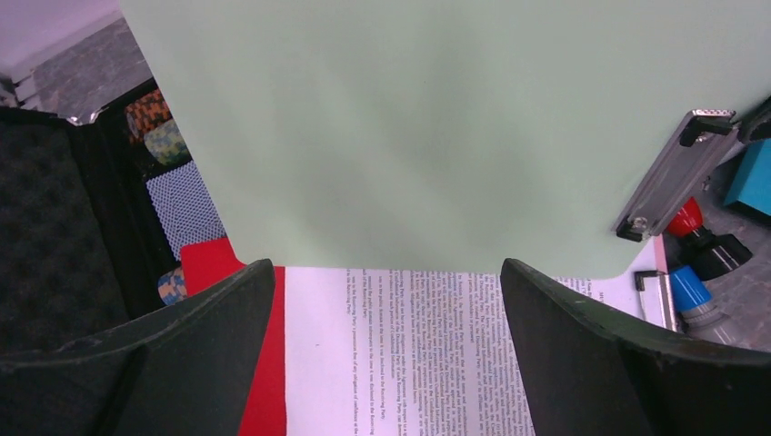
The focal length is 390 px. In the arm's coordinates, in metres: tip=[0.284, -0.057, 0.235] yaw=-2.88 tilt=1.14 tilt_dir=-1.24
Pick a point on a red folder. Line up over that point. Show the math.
Red folder: at (210, 262)
Spot straight below the gripper: (421, 295)
Error right in the picture ≈ -0.173 m
Error up in the picture ≈ 0.029 m
Picture right, in the arm's axes = (cos(yaw), sin(yaw)) = (cos(-2.88), sin(-2.88)) = (-0.966, -0.259)
Picture up, in the arm's axes = (-sin(yaw), cos(yaw)) = (0.259, -0.966)
Move = error right * picture right + error up * picture up = -0.173 * (-0.966, -0.259) + 0.029 * (0.259, -0.966) = (0.175, 0.017) m
Goal = tip + move = (0.284, -0.057) + (0.175, 0.017) = (0.459, -0.040) m
Distance to move = sqrt(0.175^2 + 0.017^2) = 0.176 m
Lined up before the move (within 0.02 m)? 0.176 >= 0.02, so no
